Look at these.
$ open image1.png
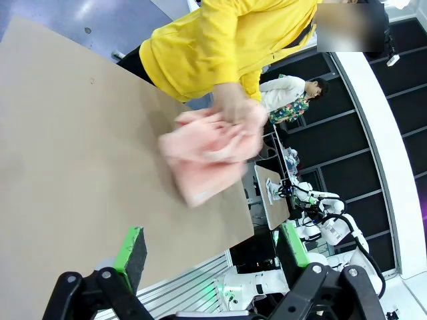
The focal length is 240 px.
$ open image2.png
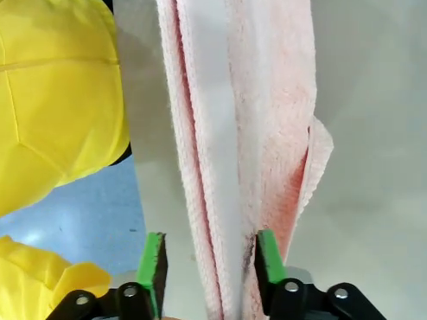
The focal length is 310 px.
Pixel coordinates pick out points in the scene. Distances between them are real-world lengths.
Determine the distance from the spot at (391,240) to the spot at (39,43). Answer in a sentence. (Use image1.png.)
The distance separating the spot at (391,240) and the spot at (39,43) is roughly 205 inches.

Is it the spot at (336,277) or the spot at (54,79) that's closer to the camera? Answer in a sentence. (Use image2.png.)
Of the spot at (336,277) and the spot at (54,79), the lower depth value goes to the spot at (54,79).

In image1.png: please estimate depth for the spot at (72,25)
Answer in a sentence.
The spot at (72,25) appears at a camera distance of 59 inches.

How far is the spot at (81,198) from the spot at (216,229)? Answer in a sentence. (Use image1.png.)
The straight-line distance between the spot at (81,198) and the spot at (216,229) is 22 inches.

